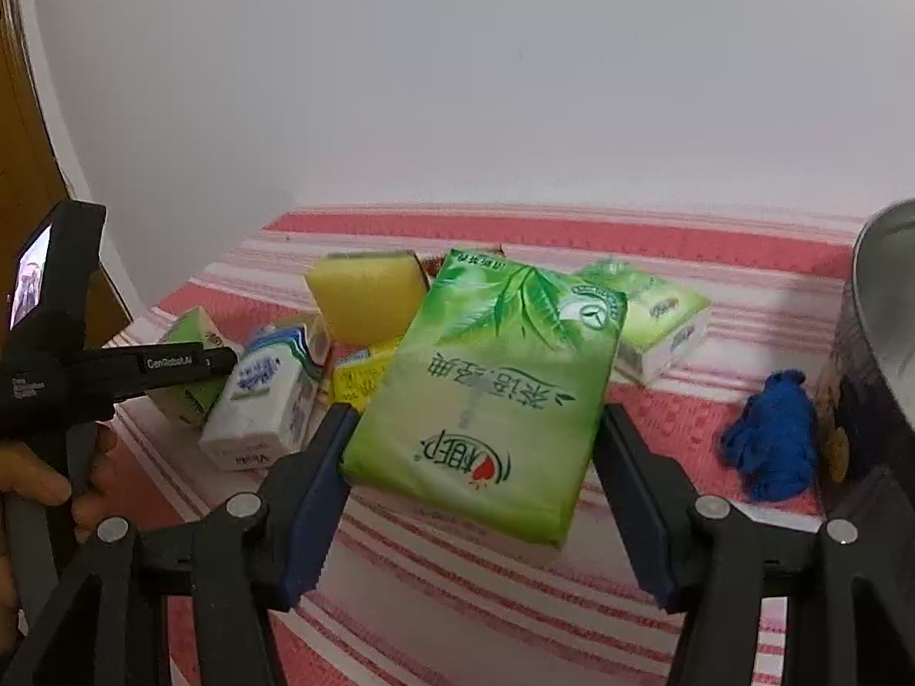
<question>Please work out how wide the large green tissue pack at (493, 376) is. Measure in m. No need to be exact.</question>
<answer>I'd estimate 0.05 m.</answer>
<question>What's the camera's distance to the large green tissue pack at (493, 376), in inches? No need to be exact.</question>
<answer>It's roughly 4 in from the lens.</answer>
